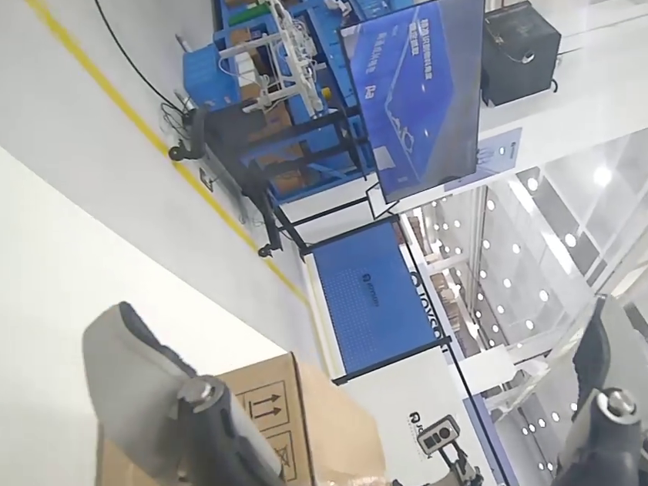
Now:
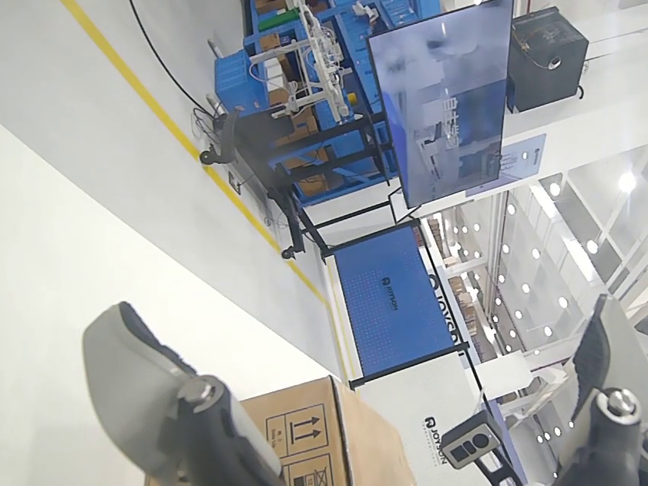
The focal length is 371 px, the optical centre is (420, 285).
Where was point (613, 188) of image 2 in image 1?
[589, 182]
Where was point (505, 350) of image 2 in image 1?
[488, 344]
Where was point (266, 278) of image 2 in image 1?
[243, 276]
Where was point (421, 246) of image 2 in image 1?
[402, 243]
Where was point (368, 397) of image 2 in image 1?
[351, 394]
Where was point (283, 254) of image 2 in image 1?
[259, 252]
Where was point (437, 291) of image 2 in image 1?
[419, 288]
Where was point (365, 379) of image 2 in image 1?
[348, 377]
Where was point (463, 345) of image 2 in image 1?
[445, 339]
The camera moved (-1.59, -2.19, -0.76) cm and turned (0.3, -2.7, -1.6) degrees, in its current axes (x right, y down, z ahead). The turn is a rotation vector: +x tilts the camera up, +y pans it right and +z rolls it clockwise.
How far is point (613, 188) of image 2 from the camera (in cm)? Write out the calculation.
Same point in image 1: (589, 182)
Lens distortion: small
Corrected for the turn = (589, 182) rotated by (-0.3, 2.7, 1.6) degrees = (613, 187)
Parallax in y = 187 - 188 = -1 px, too small to triangulate
Depth: about 504.1 cm
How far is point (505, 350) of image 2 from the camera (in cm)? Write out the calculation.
Same point in image 1: (488, 344)
Lens distortion: small
Corrected for the turn = (488, 344) rotated by (-0.3, 2.7, 1.6) degrees = (505, 349)
Parallax in y = 349 - 350 = -1 px, too small to triangulate
Depth: about 610.6 cm
